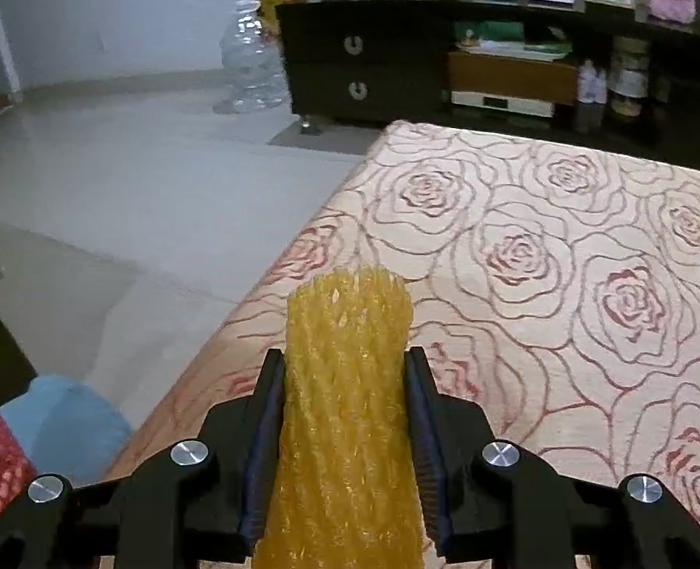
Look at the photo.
Prompt: Guess how far the rose-patterned tablecloth at (623, 296) is from the lens.
Response: 31.3cm

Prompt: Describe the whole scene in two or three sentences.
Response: A two-jawed gripper is in the foreground with a textured, net-like item between its jaws, over a surface covered in rose-patterned fabric. Behind it are a pale tiled floor, a dark cabinet with drawers and shelves, and a large clear plastic bottle. Part of a rounded blue object shows at the lower left.

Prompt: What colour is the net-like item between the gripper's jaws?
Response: It is yellow.

Prompt: What's the depth to the surface at (225, 6)?
Response: 179.4cm

Prompt: Where along the depth axis is the surface at (172, 246), counting from the camera?
Response: 113.8cm

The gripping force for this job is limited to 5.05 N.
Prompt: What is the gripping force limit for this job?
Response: 5.05 N

Prompt: Could you work out the distance between the surface at (172, 246) and the rose-patterned tablecloth at (623, 296)?
Response: 105.0cm

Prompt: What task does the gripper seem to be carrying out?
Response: It seems to be gripping a net-like sleeve to pick it up or move it.

